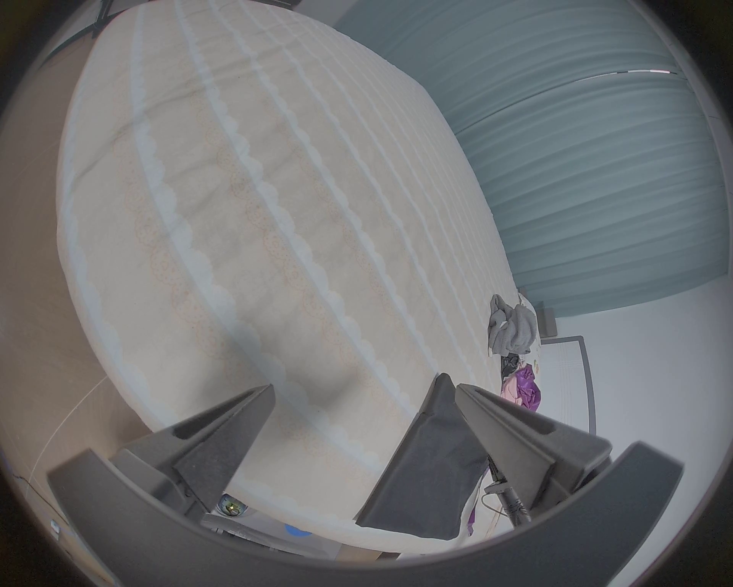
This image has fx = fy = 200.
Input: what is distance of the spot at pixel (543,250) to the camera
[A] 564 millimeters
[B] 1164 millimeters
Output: B
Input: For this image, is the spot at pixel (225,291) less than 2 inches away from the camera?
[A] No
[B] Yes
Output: A
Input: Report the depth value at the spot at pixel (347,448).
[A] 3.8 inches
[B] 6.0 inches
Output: B
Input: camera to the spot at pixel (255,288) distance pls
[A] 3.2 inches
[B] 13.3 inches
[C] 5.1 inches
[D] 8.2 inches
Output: C
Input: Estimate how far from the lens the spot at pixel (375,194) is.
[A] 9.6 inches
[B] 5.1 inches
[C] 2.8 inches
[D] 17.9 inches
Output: A
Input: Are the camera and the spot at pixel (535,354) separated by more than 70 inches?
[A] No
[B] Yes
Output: A
